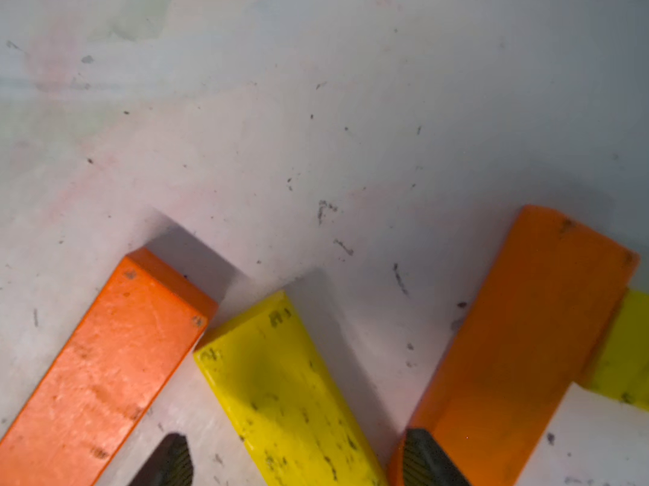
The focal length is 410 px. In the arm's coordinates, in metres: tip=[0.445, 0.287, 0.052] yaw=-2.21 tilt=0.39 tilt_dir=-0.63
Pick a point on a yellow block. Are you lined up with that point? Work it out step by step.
Yellow block: pixel (295, 393)
Spot straight below the gripper: (287, 400)
Error right in the image ≈ 0.002 m
Error up in the image ≈ 0.003 m
Image right, in the arm's axes = (cos(yaw), sin(yaw)) = (cos(-2.21), sin(-2.21)) = (-0.597, -0.803)
Image up, in the arm's axes = (-sin(yaw), cos(yaw)) = (0.803, -0.597)
Move = error right · image right + error up · image up = 0.002 · (-0.597, -0.803) + 0.003 · (0.803, -0.597) = (0.001, -0.003) m
Target = tip + move = (0.445, 0.287) + (0.001, -0.003) = (0.446, 0.284) m
Length of the move = √(0.001² + (-0.003)²) = 0.003 m
Lined up (within 0.02 m)? 0.003 < 0.02, so yes
